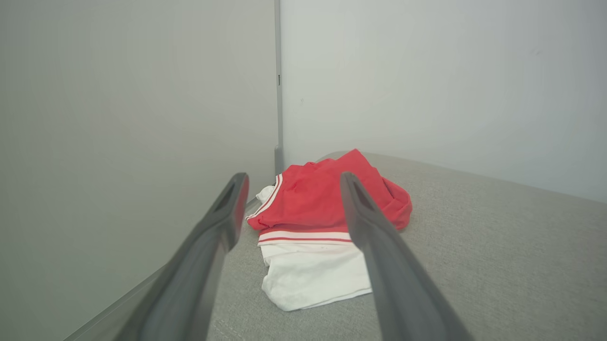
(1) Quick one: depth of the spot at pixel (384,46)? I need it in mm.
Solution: Roughly 654mm.
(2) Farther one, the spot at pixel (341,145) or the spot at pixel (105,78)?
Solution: The spot at pixel (341,145).
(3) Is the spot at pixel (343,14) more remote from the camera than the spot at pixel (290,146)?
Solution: No.
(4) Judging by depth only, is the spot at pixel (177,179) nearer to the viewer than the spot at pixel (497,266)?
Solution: No.
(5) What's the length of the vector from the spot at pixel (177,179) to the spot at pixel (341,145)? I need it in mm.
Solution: Roughly 536mm.
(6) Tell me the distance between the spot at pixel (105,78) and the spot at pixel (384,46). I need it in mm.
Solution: Roughly 677mm.
